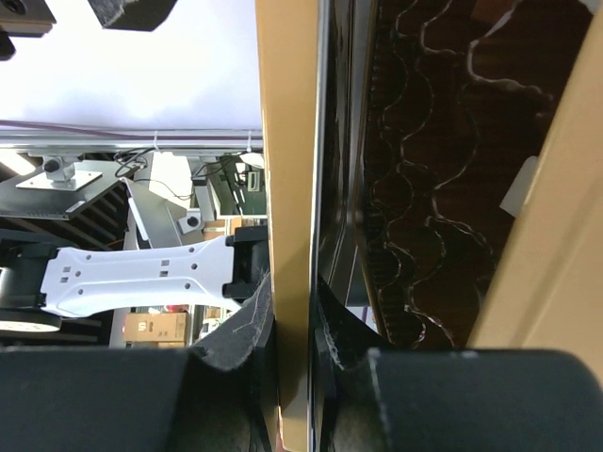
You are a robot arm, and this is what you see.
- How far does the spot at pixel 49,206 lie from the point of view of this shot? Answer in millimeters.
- 672 mm.
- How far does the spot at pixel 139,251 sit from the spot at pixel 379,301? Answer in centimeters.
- 24.5 cm.
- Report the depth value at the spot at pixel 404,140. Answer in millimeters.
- 158 mm.
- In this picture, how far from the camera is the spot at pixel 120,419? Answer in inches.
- 1.2 in.
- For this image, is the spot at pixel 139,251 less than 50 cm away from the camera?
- Yes.
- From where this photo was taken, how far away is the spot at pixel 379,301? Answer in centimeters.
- 20.5 cm.
